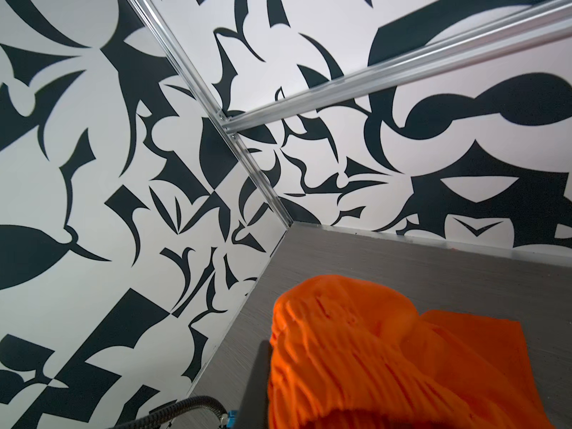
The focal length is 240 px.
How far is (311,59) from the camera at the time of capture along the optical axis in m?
0.462

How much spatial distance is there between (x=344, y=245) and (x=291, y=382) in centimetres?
68.5

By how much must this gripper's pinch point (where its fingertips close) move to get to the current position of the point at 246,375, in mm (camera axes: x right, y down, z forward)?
(-100, 335, 519)

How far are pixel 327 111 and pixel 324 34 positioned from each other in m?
0.140

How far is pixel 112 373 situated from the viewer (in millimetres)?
590

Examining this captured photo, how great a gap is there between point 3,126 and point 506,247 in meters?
1.019

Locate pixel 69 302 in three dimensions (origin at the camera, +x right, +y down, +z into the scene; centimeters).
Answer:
(-47.0, 18.0, 52.3)

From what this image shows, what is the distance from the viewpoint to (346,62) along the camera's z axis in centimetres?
43.2

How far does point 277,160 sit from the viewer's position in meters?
0.746

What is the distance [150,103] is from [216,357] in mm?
670

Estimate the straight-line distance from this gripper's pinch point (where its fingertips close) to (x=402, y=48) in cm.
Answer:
44.3

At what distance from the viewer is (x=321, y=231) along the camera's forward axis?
812 mm

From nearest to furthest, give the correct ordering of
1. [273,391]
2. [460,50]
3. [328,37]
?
1. [273,391]
2. [460,50]
3. [328,37]

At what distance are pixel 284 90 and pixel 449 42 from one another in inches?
12.36

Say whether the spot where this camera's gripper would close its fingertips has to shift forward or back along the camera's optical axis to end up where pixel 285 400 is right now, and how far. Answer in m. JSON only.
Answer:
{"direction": "back", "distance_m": 0.031}

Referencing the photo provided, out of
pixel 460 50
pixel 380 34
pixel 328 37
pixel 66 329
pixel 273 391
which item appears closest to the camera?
pixel 273 391

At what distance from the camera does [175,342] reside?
0.696 meters

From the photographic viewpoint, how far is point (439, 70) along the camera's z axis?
350 mm

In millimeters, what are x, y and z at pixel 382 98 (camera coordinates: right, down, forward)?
(180, -202, 450)

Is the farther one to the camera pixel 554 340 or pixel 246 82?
pixel 246 82

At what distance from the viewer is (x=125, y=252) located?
0.592 m

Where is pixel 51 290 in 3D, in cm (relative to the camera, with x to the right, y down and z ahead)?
(-48.5, 14.7, 50.0)

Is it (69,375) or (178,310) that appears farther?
(178,310)

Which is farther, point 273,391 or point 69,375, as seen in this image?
point 69,375

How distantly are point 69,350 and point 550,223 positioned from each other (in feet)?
3.283

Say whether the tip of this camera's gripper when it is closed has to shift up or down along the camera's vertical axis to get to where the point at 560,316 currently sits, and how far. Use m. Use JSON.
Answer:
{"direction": "down", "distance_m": 0.109}

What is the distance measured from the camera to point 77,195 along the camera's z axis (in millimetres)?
518
